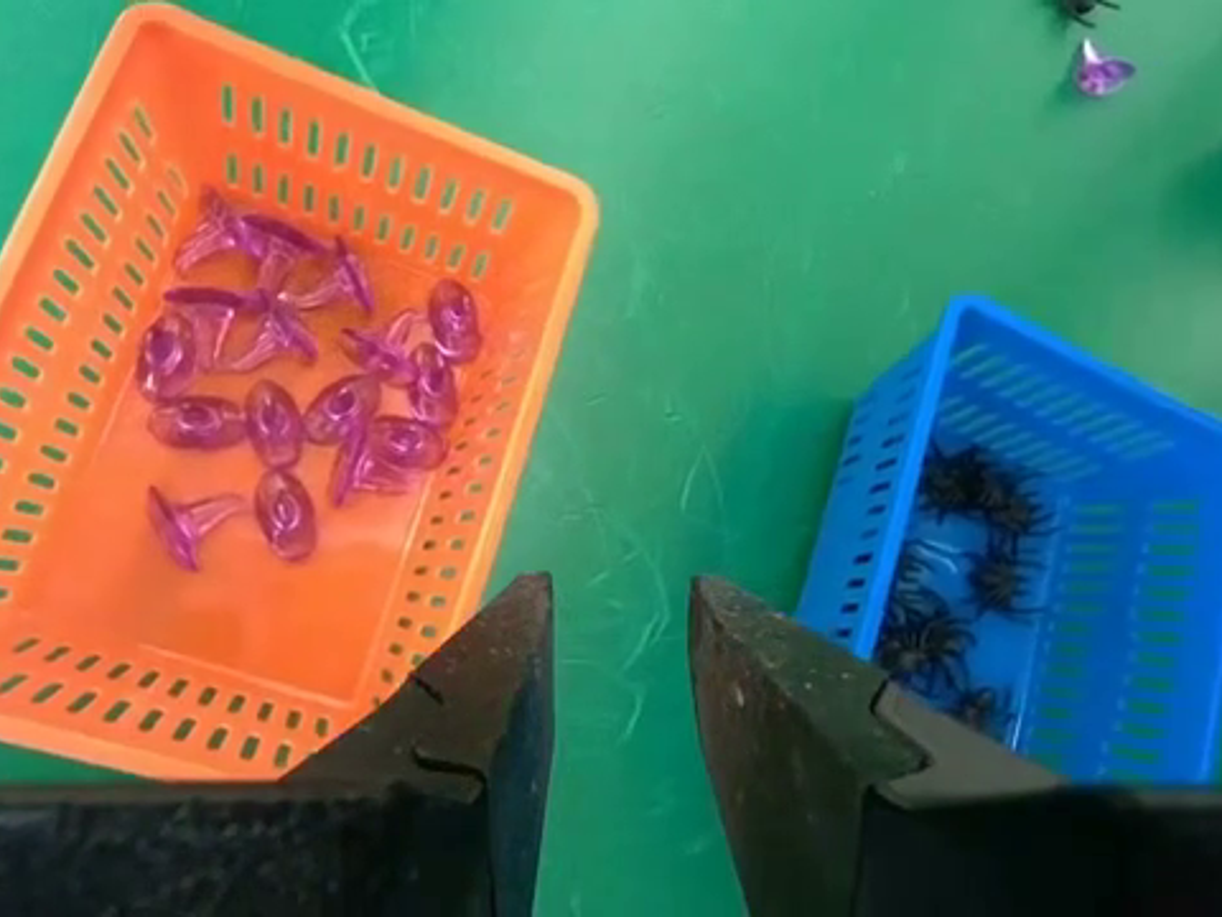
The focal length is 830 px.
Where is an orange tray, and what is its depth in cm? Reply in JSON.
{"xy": [19, 627], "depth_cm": 19.8}
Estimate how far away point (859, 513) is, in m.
0.24
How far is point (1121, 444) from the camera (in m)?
0.25
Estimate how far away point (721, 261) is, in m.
0.27
